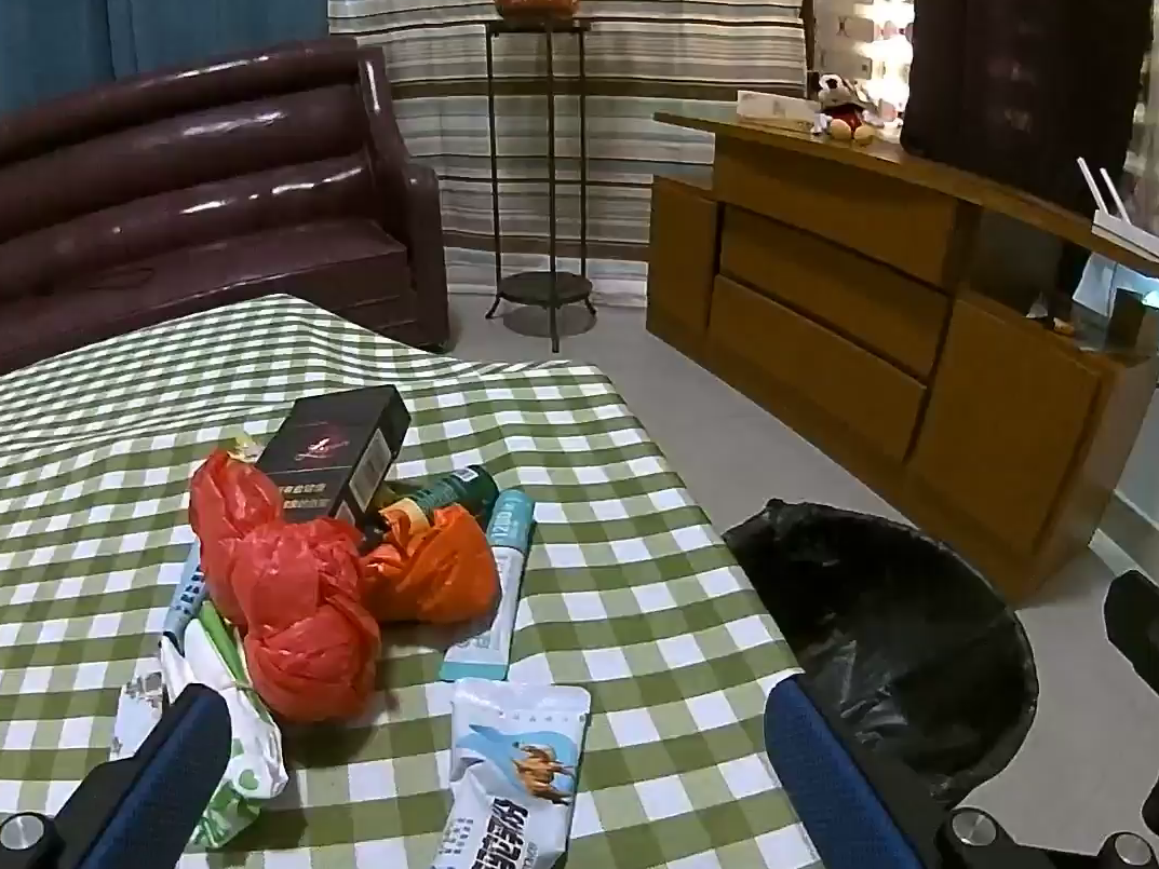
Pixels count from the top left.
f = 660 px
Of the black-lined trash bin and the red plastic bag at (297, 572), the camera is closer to the red plastic bag.
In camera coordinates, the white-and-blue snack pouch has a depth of 7 inches.
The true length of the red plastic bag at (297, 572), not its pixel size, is 2 inches.
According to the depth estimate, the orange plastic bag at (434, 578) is 8 inches from the camera.
